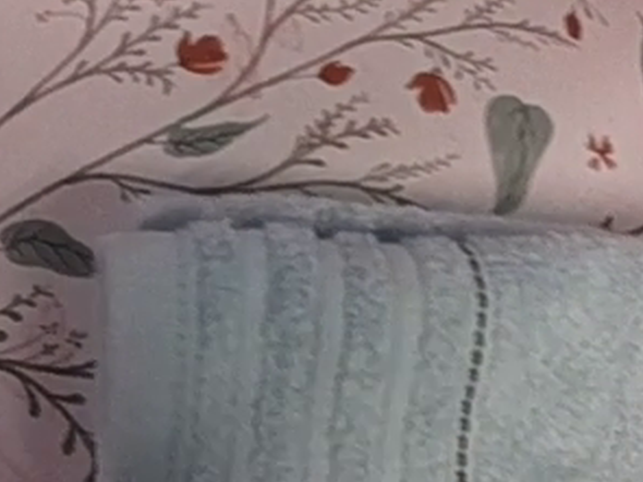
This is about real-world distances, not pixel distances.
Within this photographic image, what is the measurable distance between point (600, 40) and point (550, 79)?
25 mm

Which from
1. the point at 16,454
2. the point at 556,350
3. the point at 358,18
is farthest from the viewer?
the point at 358,18

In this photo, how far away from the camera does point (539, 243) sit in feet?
0.522

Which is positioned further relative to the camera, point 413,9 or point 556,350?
point 413,9

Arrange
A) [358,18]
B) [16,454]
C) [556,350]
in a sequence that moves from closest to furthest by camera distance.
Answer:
[16,454]
[556,350]
[358,18]

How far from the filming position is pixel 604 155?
7.37 inches

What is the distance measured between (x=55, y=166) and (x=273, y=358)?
0.198 ft

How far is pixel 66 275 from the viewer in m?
0.145

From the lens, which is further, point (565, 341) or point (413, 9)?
point (413, 9)

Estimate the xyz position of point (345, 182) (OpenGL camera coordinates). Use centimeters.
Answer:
(0.5, 1.3, -16.5)

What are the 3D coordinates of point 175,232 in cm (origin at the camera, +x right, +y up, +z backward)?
(-2.9, 0.2, -14.7)

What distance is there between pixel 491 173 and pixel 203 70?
0.235 ft

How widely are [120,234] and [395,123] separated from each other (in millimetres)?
68

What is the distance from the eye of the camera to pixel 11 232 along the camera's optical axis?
14.3 centimetres

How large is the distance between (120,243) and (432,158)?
0.074 m

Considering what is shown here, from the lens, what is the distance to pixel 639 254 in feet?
0.534

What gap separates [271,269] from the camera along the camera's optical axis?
14.6cm

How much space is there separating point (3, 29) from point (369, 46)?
0.085m

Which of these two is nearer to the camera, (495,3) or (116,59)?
(116,59)

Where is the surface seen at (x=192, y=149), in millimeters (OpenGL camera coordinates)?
(-28, 20, -157)

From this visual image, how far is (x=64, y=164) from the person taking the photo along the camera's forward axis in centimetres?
14.9

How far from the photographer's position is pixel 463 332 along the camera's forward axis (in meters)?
0.151

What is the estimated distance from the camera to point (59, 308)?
0.143 meters
